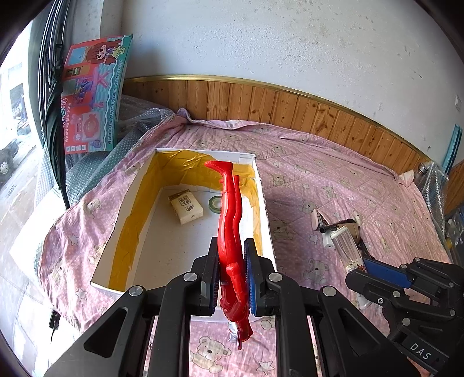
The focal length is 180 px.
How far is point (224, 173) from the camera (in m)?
0.107
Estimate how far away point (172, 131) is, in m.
0.632
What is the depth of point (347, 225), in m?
0.354
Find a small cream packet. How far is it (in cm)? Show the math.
Pixel: (187, 207)
Endpoints: (175, 211), (197, 200)
Span in pixels = sqrt((197 - 175)^2 + (211 - 200)^2) = 25 px
True span: about 5.4 cm
Distance = focal length * true span / span in pixels = 180 * 5.4 / 25 = 38.9 cm
